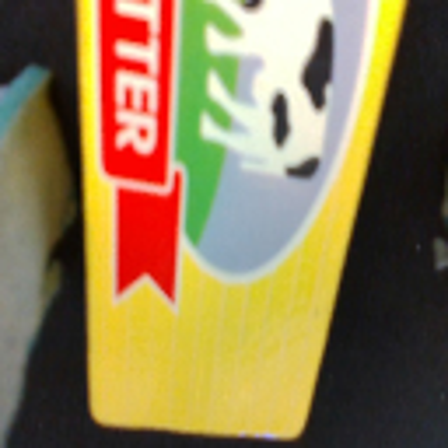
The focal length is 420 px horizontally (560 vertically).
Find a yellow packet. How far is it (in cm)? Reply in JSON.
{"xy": [229, 145], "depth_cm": 5.1}
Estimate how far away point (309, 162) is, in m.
0.05
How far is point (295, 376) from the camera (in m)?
0.06
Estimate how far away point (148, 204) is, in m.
0.05
